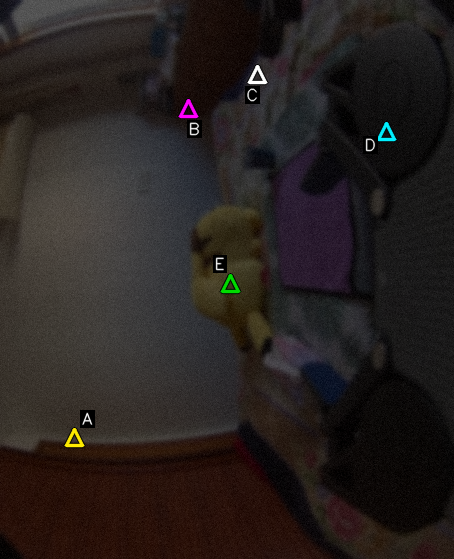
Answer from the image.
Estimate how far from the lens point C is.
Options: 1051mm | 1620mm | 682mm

682mm

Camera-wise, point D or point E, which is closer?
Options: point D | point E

point D

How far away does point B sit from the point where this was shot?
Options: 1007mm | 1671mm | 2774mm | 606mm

1671mm

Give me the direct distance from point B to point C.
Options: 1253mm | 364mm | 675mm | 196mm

1253mm

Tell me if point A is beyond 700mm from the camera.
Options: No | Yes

Yes

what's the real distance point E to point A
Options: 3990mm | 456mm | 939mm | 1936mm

1936mm

